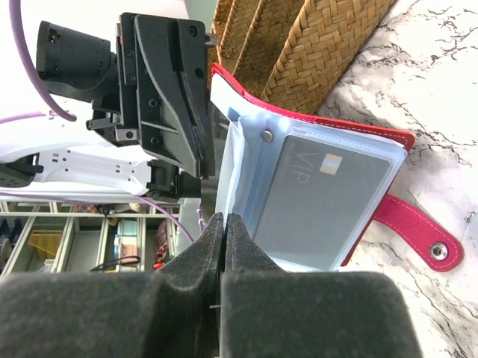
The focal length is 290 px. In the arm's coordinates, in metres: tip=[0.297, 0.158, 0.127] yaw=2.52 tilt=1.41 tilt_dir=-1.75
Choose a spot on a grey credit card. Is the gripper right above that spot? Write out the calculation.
Grey credit card: at (324, 186)
Going straight down, the gripper lands at: (293, 221)
Gap right in the image ≈ 0.020 m
Gap up in the image ≈ 0.015 m
Image right, in the arm's axes = (cos(yaw), sin(yaw)) = (cos(2.52), sin(2.52)) = (-0.813, 0.582)
Image up, in the arm's axes = (-sin(yaw), cos(yaw)) = (-0.582, -0.813)
Move = gap right × image right + gap up × image up = 0.020 × (-0.813, 0.582) + 0.015 × (-0.582, -0.813) = (-0.025, -0.001) m
Goal = tip + move = (0.297, 0.158) + (-0.025, -0.001) = (0.272, 0.157) m
Distance to move = √((-0.025)² + (-0.001)²) = 0.025 m
Lined up (within 0.02 m)? 0.025 ≥ 0.02, so no
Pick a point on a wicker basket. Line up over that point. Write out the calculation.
Wicker basket: at (287, 48)
Going straight down, the gripper lands at: (293, 221)
Gap right in the image ≈ -0.020 m
Gap up in the image ≈ 0.128 m
Image right, in the arm's axes = (cos(yaw), sin(yaw)) = (cos(2.52), sin(2.52)) = (-0.813, 0.582)
Image up, in the arm's axes = (-sin(yaw), cos(yaw)) = (-0.582, -0.813)
Move = gap right × image right + gap up × image up = -0.020 × (-0.813, 0.582) + 0.128 × (-0.582, -0.813) = (-0.058, -0.116) m
Goal = tip + move = (0.297, 0.158) + (-0.058, -0.116) = (0.239, 0.042) m
Distance to move = √((-0.058)² + (-0.116)²) = 0.130 m
Lined up before moving (within 0.02 m)? 0.130 ≥ 0.02, so no
